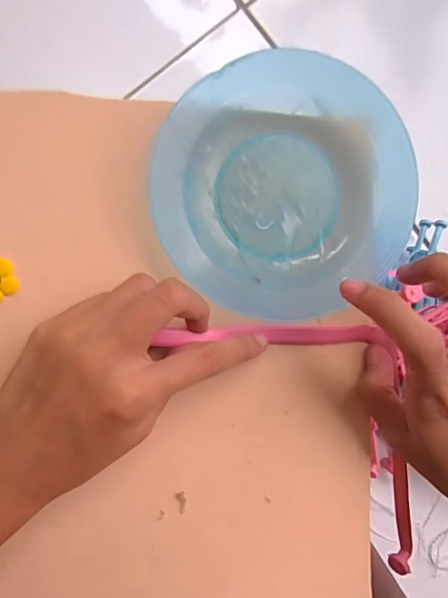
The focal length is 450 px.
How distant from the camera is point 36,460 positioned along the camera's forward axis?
0.20 m

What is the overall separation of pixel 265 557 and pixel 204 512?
0.04 meters

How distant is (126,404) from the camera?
18.8 centimetres

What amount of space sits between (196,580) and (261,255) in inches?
7.09

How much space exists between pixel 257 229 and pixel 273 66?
3.13 inches

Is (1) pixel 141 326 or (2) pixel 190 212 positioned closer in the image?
(1) pixel 141 326

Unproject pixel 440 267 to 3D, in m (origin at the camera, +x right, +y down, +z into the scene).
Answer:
(0.093, -0.014, 0.197)

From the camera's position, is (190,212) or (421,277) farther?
(190,212)

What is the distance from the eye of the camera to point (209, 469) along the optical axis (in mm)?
243

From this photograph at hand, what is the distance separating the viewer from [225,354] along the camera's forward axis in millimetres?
214

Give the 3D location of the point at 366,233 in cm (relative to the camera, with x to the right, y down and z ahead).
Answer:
(7.6, -3.5, 24.5)

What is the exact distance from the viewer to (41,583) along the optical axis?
0.23m

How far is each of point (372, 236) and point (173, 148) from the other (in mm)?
112

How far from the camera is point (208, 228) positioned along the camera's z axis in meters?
0.24

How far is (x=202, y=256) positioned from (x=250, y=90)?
0.288ft

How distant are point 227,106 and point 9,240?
0.13 m

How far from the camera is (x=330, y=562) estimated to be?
24.2 cm

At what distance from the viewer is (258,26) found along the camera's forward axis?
19.64 inches

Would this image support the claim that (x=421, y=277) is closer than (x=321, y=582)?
Yes

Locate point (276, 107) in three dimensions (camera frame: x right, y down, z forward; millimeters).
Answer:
(27, -100, 241)

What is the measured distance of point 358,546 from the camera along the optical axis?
0.24m
